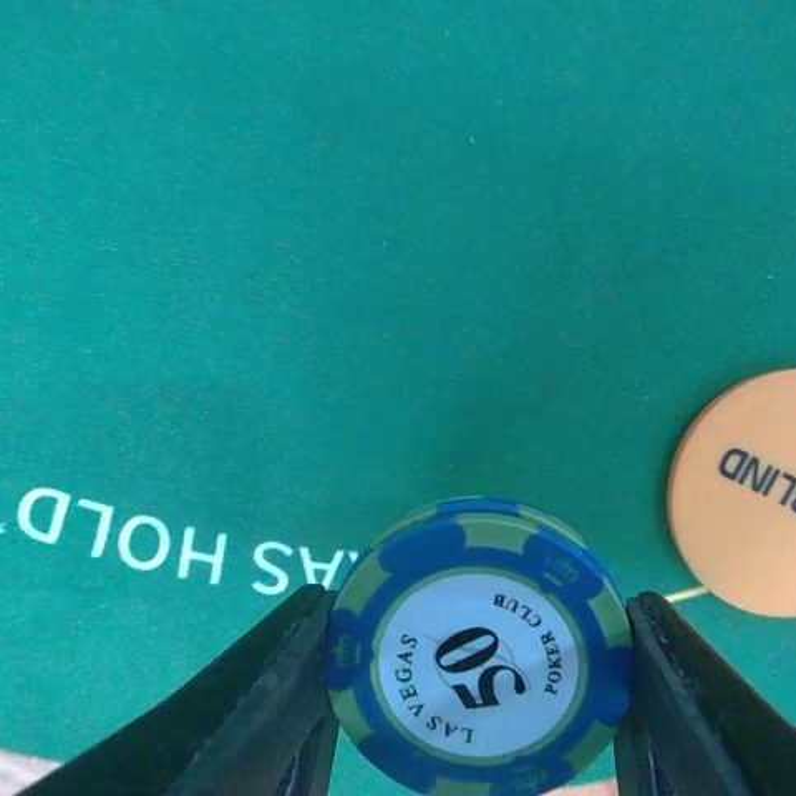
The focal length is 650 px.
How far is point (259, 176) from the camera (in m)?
0.112
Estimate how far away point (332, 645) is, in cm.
8.2
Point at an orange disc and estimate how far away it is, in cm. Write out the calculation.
Pixel: (795, 473)
Edge pixels: (793, 370), (793, 616)
Apparent size = 616 - 370 = 246 px
Real size ≈ 4.8 cm
Depth = focal length · real size / apparent size = 650 · 4.8 / 246 = 12.7 cm
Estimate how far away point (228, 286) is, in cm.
11.5
